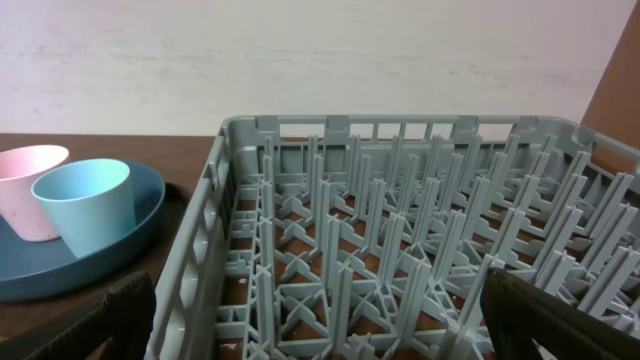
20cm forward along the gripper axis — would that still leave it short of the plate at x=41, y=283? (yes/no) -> no
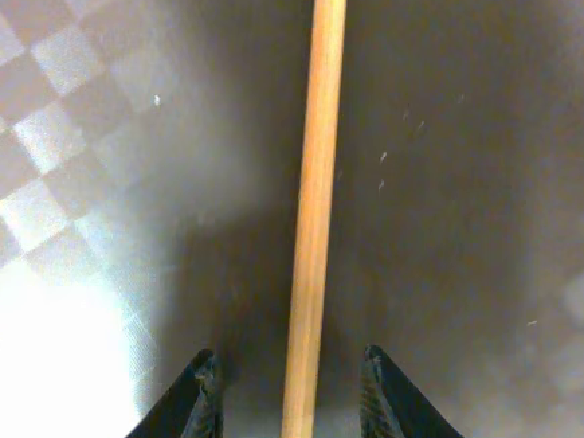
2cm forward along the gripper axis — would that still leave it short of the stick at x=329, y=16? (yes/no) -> yes
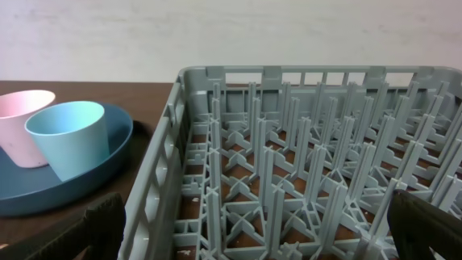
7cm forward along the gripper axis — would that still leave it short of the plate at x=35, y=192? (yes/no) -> yes
